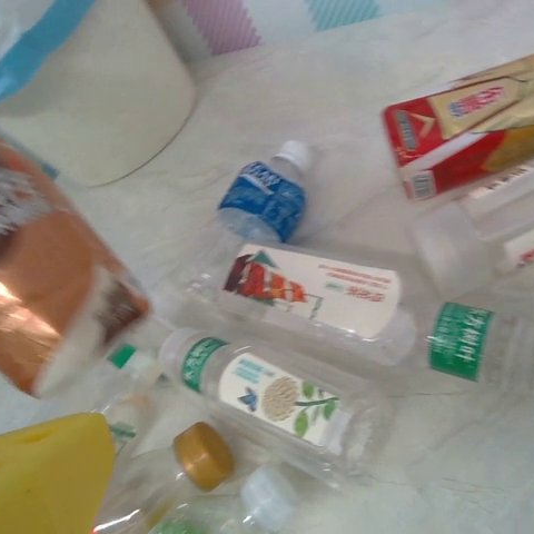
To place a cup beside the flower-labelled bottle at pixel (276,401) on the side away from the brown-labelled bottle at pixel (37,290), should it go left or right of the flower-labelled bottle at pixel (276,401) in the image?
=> right
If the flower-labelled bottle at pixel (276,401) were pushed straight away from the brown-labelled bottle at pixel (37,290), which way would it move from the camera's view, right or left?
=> right
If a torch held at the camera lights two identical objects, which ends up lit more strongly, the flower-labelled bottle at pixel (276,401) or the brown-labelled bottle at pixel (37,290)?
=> the brown-labelled bottle
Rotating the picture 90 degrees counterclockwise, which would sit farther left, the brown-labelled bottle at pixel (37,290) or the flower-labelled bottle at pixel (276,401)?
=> the brown-labelled bottle
